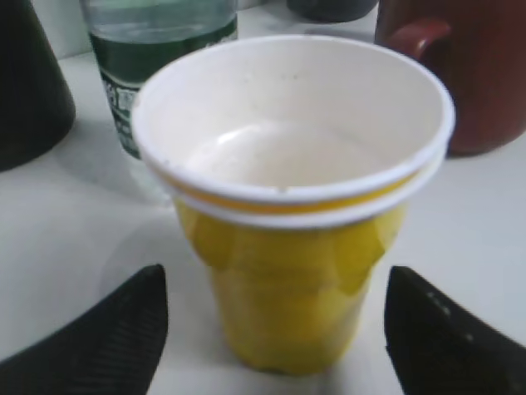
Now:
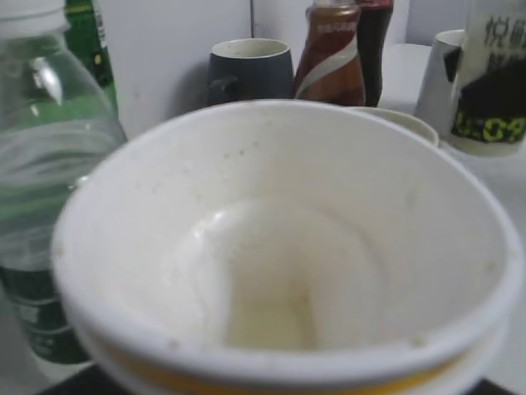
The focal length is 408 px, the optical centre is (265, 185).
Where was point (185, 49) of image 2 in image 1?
out of view
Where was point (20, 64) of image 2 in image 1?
out of view
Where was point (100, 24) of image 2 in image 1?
out of view
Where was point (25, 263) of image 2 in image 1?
[121, 36]
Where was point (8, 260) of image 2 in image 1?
[105, 34]
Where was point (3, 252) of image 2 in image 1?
[100, 24]
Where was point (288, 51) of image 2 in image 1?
out of view
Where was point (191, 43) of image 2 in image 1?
out of view
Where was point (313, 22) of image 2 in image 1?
out of view
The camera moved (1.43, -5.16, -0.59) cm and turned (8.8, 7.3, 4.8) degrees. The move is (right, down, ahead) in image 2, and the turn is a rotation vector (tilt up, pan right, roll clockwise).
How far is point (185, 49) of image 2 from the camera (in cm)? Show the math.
Match in image 1: out of view, so can't triangulate
Depth ≈ 41.9 cm
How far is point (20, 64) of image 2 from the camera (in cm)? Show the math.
Match in image 1: out of view, so can't triangulate
Depth ≈ 12.9 cm
